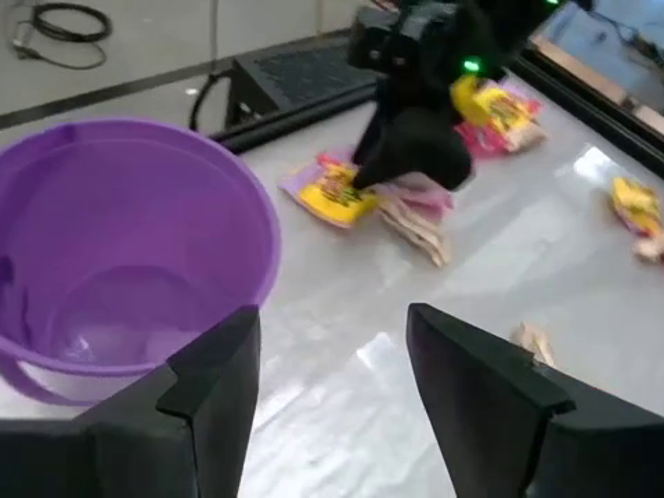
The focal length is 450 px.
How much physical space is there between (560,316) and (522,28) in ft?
0.784

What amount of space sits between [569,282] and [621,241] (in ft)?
0.373

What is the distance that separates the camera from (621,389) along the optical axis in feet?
1.249

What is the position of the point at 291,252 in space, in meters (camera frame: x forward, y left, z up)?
(0.361, 0.034, -0.003)

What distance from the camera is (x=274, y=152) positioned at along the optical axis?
42.4cm

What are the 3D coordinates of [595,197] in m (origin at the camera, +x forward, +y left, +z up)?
(0.540, -0.300, 0.059)

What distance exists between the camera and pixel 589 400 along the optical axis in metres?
0.064

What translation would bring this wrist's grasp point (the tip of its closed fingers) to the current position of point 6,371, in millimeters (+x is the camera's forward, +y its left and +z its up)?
(53, 128, -28)

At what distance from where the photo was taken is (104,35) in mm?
1781

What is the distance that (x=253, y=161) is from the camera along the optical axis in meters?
0.410

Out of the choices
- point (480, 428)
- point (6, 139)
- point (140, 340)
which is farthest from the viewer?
point (6, 139)

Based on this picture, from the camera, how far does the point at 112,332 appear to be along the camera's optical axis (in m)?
0.278

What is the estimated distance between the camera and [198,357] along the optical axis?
7.5cm

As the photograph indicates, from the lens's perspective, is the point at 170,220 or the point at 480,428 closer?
the point at 480,428

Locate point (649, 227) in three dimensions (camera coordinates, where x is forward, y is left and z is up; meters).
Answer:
(0.518, -0.344, 0.023)

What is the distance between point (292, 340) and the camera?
0.316 meters

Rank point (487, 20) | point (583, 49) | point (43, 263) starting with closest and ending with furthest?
point (43, 263)
point (487, 20)
point (583, 49)

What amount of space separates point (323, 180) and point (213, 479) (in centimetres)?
35.7

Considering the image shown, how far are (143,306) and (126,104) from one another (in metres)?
1.559

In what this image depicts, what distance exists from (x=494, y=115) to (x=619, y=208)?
0.572 ft

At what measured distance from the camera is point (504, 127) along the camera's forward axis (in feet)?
1.834

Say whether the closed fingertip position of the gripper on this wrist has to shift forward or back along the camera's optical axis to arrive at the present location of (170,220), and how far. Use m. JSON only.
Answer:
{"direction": "forward", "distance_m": 0.168}

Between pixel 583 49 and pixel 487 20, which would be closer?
pixel 487 20

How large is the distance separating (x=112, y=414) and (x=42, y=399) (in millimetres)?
145

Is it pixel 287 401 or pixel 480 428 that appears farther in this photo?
pixel 287 401

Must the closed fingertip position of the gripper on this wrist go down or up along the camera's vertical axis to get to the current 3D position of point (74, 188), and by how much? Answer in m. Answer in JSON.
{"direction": "up", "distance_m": 0.054}

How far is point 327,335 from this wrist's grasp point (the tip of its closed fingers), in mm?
222
